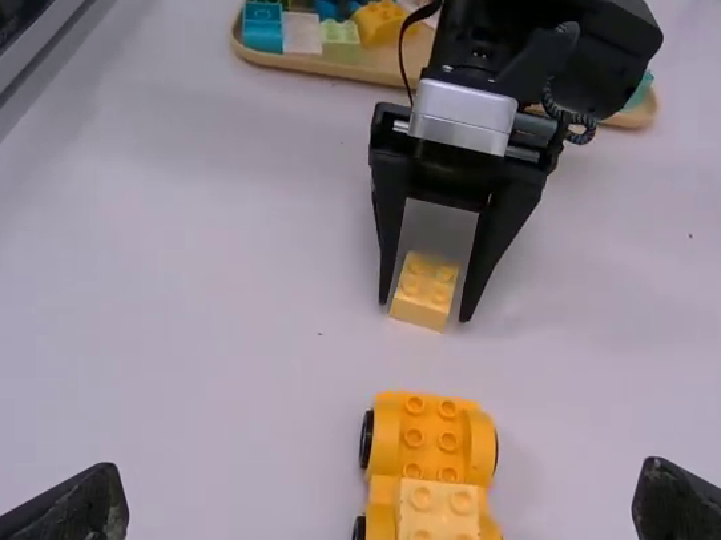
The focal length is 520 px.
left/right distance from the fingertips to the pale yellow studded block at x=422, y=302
right by 2 cm
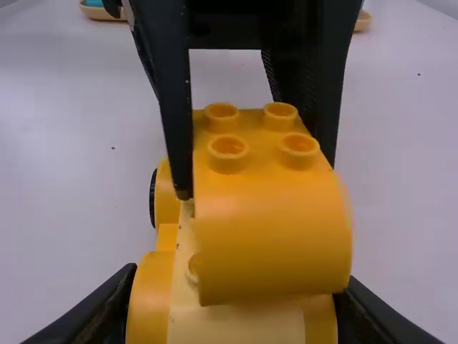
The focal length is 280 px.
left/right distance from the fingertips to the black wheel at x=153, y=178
left by 3 cm
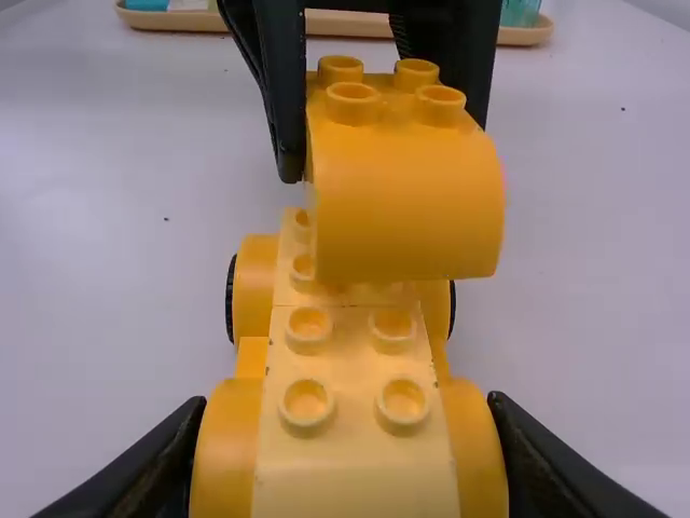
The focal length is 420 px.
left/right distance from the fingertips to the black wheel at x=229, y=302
left by 3 cm
